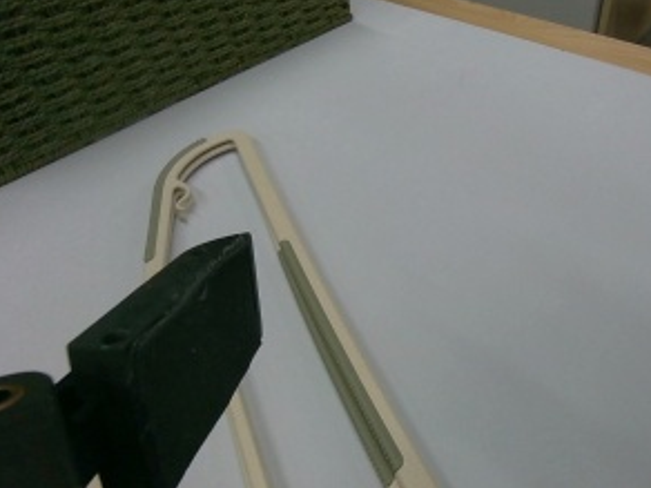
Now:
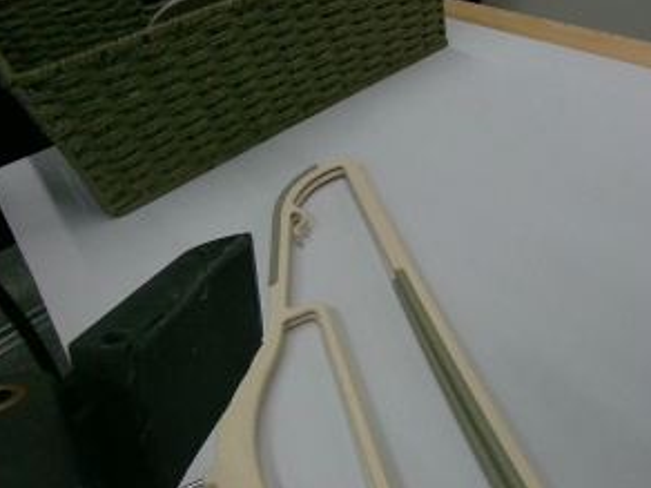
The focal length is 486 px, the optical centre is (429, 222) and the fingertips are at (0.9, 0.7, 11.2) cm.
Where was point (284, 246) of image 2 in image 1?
[164, 221]
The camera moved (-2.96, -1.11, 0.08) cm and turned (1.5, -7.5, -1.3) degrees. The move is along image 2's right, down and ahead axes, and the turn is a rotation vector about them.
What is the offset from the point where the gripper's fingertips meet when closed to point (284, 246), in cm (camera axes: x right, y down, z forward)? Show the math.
In image 1: (164, 221)
Lens distortion: small
With the camera's turn undone = (164, 221) rotated by (-1.5, 7.5, 1.3) degrees = (241, 228)
Disparity in x = 241 - 284 = -43 px
Pixels from centre = 241 - 429 = -188 px
Depth = (focal length · move right - pixels from centre · move ahead) / disparity = (486 · (-2.96) - (-188) · 0.08) / (-43) = (-1438.56 - (-15.04)) / (-43) = -1423.52 / (-43) = 33.1 cm
Right of the camera = (x - centre x) · depth / focal length = (284 - 429) · 33.1 / 486 = -9.9 cm
Down from the camera = (y - centre y) · depth / focal length = (246 - 222) · 33.1 / 486 = 1.6 cm
Offset = (right, down, depth) - fingertips = (-9.9, 1.6, 33.1) - (0.9, 0.7, 11.2) = (-10.8, 0.9, 21.9) cm
Would the fingertips close on that exact spot? no
